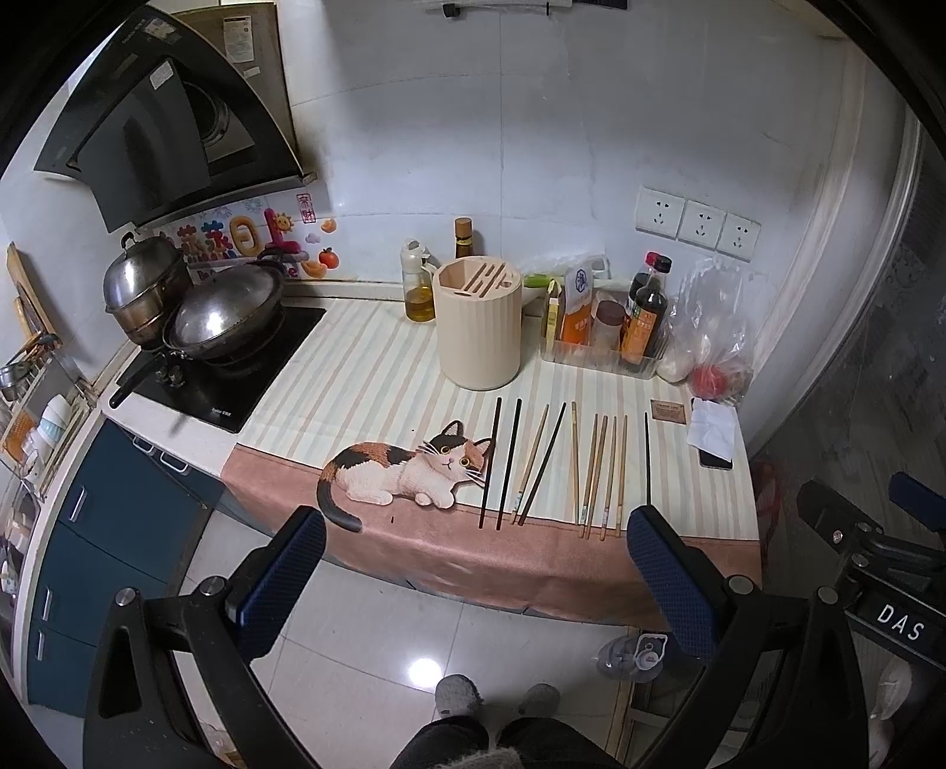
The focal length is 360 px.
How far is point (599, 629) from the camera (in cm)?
101.9
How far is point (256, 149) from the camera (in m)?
0.503
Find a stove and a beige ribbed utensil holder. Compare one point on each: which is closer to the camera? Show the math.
Stove: at (225, 361), depth: about 66.8 cm
Beige ribbed utensil holder: at (479, 323), depth: about 55.3 cm
Depths: 55.3 < 66.8
Closer: beige ribbed utensil holder
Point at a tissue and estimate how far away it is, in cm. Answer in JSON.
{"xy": [713, 435], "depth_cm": 57.5}
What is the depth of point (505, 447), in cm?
59.4
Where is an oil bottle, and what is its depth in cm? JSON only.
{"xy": [418, 290], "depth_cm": 75.5}
